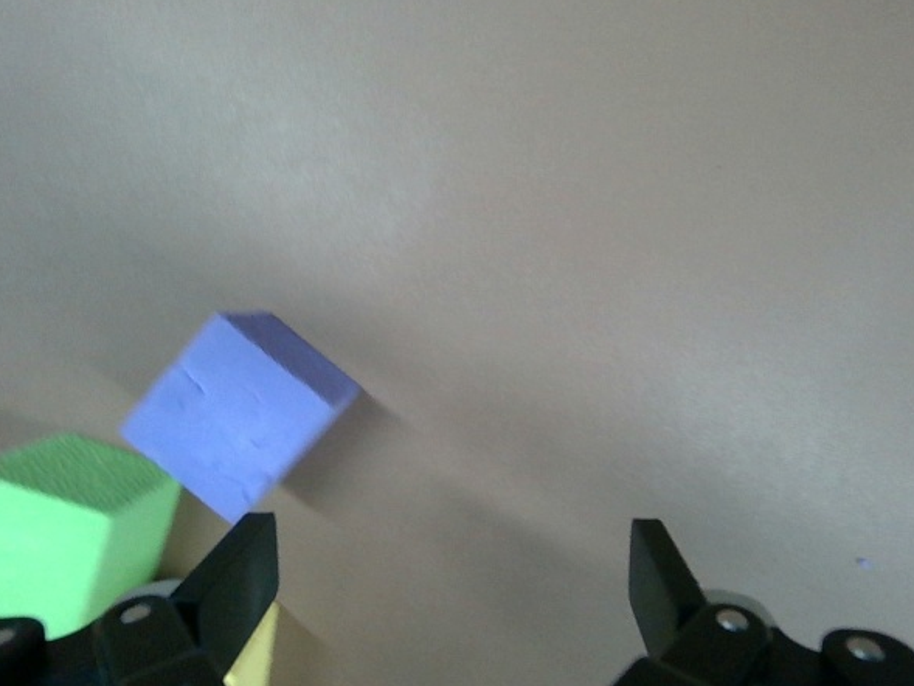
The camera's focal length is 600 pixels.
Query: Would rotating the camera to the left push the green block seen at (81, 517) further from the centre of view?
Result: No.
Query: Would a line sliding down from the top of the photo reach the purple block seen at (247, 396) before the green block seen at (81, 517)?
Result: Yes.
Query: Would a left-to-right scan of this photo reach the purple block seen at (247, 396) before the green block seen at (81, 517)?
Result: No.
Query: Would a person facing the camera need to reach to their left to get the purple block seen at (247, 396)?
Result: No.
